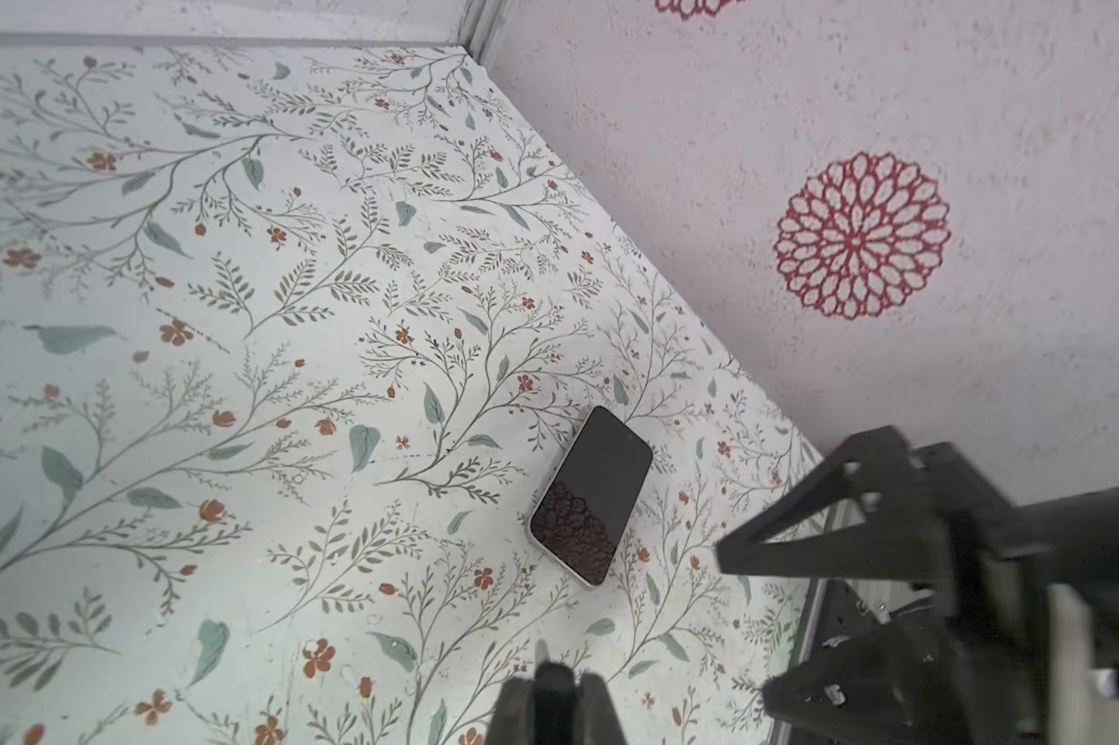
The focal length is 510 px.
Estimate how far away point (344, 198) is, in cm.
40.9
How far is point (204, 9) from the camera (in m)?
0.43
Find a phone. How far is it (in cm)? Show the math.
Location: (586, 505)
Opposite edges: (555, 473), (629, 514)
Apparent size = sqrt((629 - 555)**2 + (514 - 473)**2) = 85 px
Actual size ~ 6.7 cm
Depth = focal length * actual size / apparent size = 510 * 6.7 / 85 = 40.2 cm
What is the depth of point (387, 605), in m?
0.29
